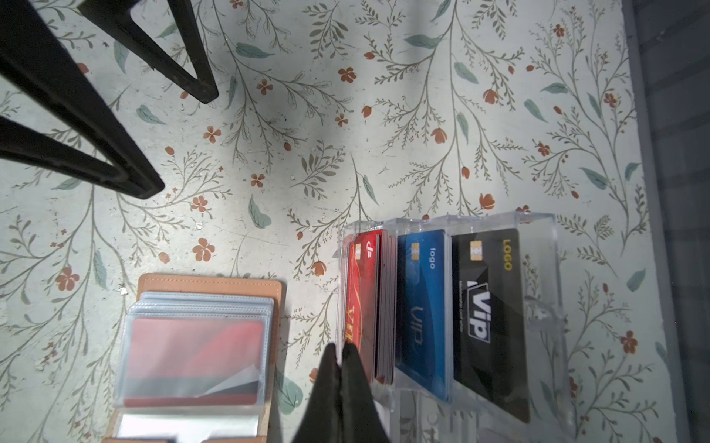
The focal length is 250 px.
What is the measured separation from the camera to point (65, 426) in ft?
0.565

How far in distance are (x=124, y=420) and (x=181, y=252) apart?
10.9cm

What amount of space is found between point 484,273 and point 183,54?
11.55 inches

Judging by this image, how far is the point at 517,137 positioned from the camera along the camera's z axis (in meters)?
0.255

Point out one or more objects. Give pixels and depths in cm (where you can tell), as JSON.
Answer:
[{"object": "black card", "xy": [487, 306], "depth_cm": 14.0}, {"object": "clear acrylic tiered rack", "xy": [545, 227]}, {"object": "thin red plastic sleeved card", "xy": [196, 354], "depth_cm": 17.4}, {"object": "blue card", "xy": [422, 306], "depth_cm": 15.6}]

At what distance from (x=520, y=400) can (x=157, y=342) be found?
218 mm

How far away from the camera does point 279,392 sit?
19.3 cm

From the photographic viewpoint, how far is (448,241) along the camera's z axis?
14.6cm

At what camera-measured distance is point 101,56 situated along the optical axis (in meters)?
0.216

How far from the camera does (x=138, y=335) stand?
169mm

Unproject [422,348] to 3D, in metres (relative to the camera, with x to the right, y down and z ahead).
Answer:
(0.049, 0.075, 0.151)

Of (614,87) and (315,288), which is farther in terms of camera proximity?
(614,87)

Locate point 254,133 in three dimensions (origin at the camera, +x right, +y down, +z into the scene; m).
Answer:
(-0.078, -0.069, 0.221)

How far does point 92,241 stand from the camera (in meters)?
0.192

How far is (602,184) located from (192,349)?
40.3cm

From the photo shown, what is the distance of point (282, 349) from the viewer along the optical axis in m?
0.198

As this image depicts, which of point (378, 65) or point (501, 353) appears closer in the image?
point (501, 353)

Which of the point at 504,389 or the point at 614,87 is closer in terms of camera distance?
the point at 504,389
